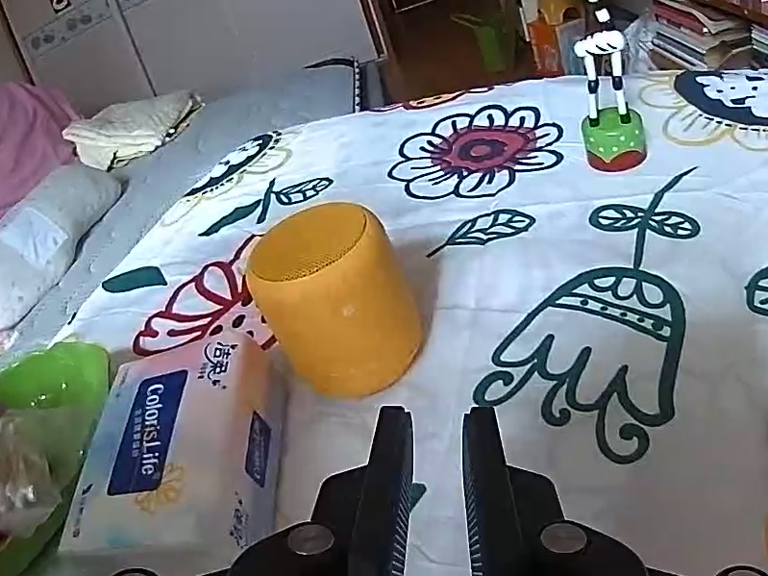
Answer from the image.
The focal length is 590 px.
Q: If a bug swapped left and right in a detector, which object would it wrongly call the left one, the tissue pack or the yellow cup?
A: the yellow cup
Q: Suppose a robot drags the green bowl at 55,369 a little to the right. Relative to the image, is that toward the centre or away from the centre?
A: toward the centre
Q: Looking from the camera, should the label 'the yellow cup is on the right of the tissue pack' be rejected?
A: no
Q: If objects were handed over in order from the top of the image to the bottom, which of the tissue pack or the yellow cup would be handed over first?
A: the yellow cup
